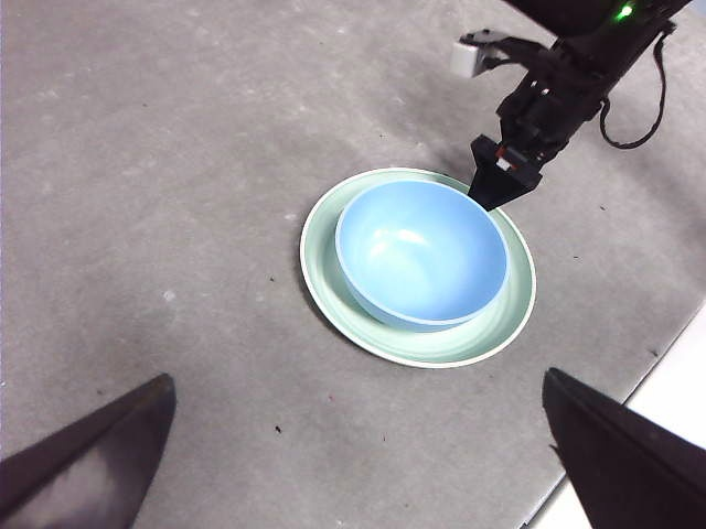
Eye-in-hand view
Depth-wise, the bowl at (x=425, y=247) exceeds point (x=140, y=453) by three hundred forty-eight millimetres.
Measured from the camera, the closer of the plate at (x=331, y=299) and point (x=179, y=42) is the plate at (x=331, y=299).
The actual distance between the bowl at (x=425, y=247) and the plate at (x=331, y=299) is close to one hundred seven millimetres.
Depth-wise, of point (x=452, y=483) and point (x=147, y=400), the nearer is point (x=147, y=400).
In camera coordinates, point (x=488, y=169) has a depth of four hundred thirty-eight millimetres.
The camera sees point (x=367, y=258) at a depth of four hundred thirty-nine millimetres.
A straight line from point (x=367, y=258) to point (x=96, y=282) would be two hundred seventeen millimetres long.
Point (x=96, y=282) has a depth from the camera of three hundred eighty-nine millimetres.
